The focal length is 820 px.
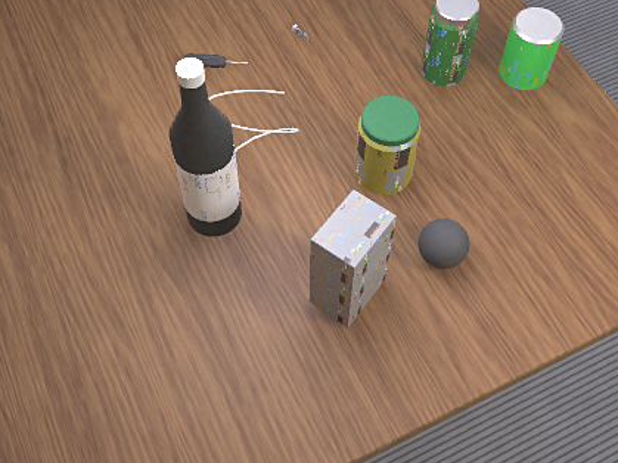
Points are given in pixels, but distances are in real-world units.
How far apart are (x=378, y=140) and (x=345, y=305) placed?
21.8 cm

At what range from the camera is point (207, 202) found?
41.11 inches

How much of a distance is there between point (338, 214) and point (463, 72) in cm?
42.4

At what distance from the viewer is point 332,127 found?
47.86 inches

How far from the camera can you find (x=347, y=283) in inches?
37.54

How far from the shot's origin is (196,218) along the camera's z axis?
1.088 metres

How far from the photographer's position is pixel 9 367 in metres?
1.023

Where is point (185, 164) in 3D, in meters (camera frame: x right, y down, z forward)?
(-0.149, -0.081, 0.979)

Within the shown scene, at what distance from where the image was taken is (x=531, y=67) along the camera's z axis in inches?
47.37

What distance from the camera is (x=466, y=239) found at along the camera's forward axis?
1059mm

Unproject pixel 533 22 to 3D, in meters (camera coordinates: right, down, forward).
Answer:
(0.326, -0.304, 1.177)

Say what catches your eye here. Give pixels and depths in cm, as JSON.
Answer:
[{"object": "can", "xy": [530, 47], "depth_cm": 117.2}, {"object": "bottle", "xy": [204, 155], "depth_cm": 95.8}, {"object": "box", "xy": [350, 257], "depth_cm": 91.7}, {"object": "jar", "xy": [450, 37], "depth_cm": 115.8}]

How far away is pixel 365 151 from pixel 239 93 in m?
0.265

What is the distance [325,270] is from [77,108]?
51.1cm

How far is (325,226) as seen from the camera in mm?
937
